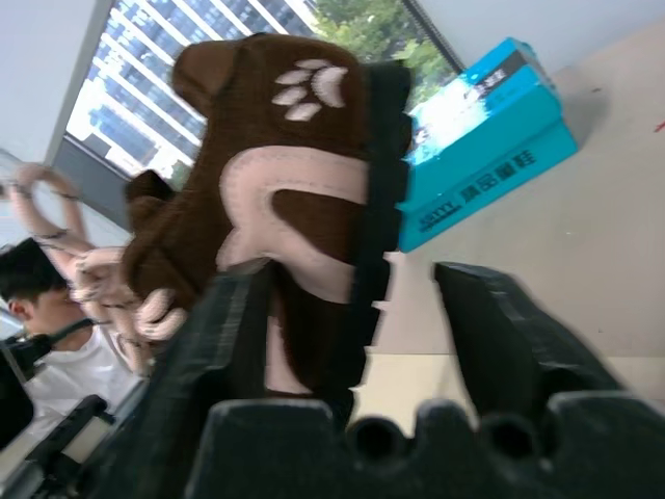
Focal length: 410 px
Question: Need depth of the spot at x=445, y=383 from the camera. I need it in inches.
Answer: 13.8 inches

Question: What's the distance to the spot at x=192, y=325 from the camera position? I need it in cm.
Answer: 7.3 centimeters

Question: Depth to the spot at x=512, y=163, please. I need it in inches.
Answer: 16.5 inches

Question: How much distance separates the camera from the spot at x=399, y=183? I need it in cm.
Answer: 10.2 centimeters

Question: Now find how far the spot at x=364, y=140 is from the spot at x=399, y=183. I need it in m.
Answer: 0.014 meters

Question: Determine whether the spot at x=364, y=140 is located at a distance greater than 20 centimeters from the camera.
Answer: no

